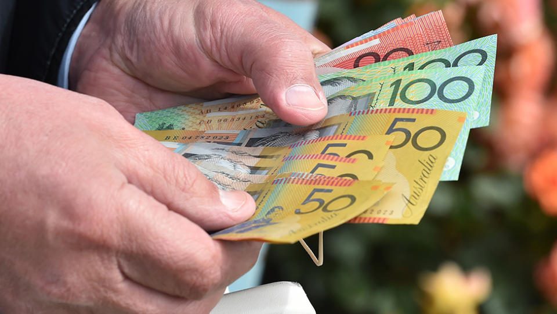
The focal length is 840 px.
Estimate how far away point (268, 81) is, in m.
0.348
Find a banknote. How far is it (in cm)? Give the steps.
Pixel: (336, 84)
Opposite edges: (136, 125), (492, 61)
Apparent span = sqrt((492 - 136)**2 + (125 - 61)**2) = 362 px
Real span ~ 15.5 cm
Depth = focal length * real span / apparent span = 840 * 15.5 / 362 = 36.0 cm
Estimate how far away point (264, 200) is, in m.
0.319
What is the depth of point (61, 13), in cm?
41.3
